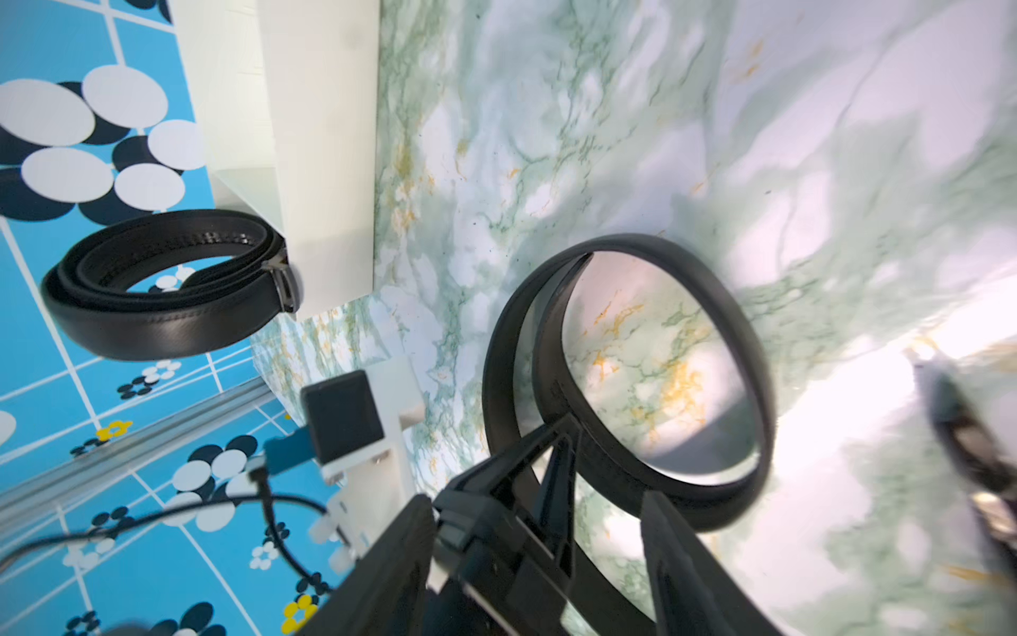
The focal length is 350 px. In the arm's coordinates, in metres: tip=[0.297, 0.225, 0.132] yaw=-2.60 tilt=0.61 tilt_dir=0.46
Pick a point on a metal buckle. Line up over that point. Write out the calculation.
Metal buckle: at (277, 266)
Going straight down, the gripper lands at: (664, 333)
Error right in the image: about -0.253 m
Error up in the image: about 0.009 m
Image right, in the arm's axes = (cos(yaw), sin(yaw)) = (cos(-2.60), sin(-2.60)) = (-0.857, -0.516)
Image up, in the arm's axes = (-sin(yaw), cos(yaw)) = (0.516, -0.857)
Move = error right * image right + error up * image up = -0.253 * (-0.857, -0.516) + 0.009 * (0.516, -0.857) = (0.221, 0.123) m
Goal = tip + move = (0.297, 0.225) + (0.221, 0.123) = (0.518, 0.348) m
Length of the move = sqrt(0.221^2 + 0.123^2) = 0.253 m
Lined up before the move (within 0.02 m)? 0.253 >= 0.02, so no
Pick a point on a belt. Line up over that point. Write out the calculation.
Belt: at (609, 467)
Going straight down, the gripper lands at: (664, 333)
Error right in the image: about -0.016 m
Error up in the image: about -0.087 m
Image right, in the arm's axes = (cos(yaw), sin(yaw)) = (cos(-2.60), sin(-2.60)) = (-0.857, -0.516)
Image up, in the arm's axes = (-sin(yaw), cos(yaw)) = (0.516, -0.857)
Move = error right * image right + error up * image up = -0.016 * (-0.857, -0.516) + (-0.087) * (0.516, -0.857) = (-0.031, 0.083) m
Goal = tip + move = (0.297, 0.225) + (-0.031, 0.083) = (0.266, 0.308) m
Length of the move = sqrt((-0.031)^2 + 0.083^2) = 0.089 m
Lined up before the move (within 0.02 m)? 0.089 >= 0.02, so no
